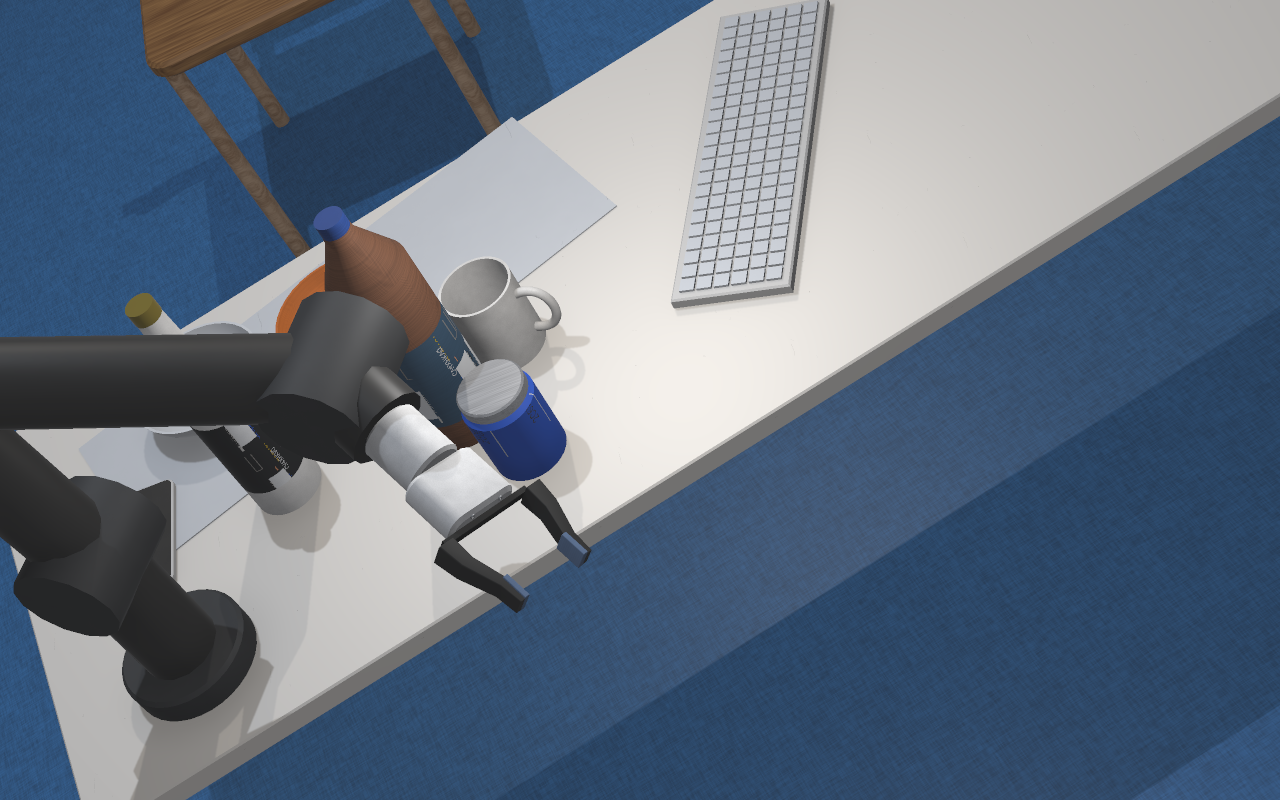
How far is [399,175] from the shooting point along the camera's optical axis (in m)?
3.40

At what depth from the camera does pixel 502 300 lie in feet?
6.77

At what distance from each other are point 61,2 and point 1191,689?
2.84 m

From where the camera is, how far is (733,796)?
95.72 inches

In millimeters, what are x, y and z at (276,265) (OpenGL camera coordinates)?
(-607, 224, -3371)

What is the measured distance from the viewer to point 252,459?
2047 mm

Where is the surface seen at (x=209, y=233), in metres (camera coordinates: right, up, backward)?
(-0.744, 0.288, -3.492)

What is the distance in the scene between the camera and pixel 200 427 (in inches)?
79.03

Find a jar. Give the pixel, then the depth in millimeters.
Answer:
[511,420], 1951 millimeters

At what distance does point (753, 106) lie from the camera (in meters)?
2.22

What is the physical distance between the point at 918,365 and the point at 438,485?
118.0 centimetres

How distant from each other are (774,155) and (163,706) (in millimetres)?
849

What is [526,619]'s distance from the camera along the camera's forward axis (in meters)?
2.71

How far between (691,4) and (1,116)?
145.9 centimetres

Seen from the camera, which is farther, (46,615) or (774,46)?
(774,46)

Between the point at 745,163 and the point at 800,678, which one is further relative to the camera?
the point at 800,678

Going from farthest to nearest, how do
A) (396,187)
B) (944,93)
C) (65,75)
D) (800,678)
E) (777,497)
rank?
(65,75), (396,187), (777,497), (800,678), (944,93)

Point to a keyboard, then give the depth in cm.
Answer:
(753, 156), 217.1 cm

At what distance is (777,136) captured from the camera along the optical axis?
7.142 feet
